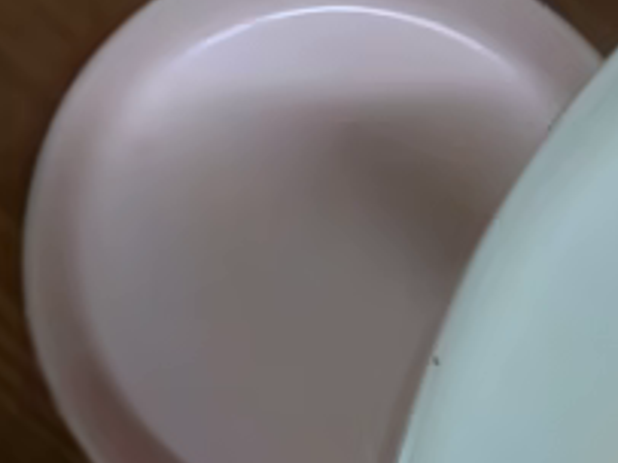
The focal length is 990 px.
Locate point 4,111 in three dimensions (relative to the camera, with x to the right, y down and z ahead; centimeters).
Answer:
(-9.1, -3.6, 30.5)

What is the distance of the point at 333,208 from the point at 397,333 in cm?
4.4

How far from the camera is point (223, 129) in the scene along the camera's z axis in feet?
1.018

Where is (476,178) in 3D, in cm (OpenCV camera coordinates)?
(5.4, -1.7, 31.7)

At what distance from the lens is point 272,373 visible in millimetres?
295

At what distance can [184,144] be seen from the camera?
1.009 feet

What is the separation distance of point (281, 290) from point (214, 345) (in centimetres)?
2.6

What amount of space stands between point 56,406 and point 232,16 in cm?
13.0

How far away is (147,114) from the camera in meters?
0.307

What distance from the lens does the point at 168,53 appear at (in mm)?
309

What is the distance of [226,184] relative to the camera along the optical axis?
307 mm

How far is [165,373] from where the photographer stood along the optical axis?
0.954 ft

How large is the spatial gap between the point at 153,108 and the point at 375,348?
0.100 meters

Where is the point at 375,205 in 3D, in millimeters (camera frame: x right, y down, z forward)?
(21, -8, 311)

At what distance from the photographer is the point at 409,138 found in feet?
1.043

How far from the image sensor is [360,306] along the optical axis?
11.94 inches
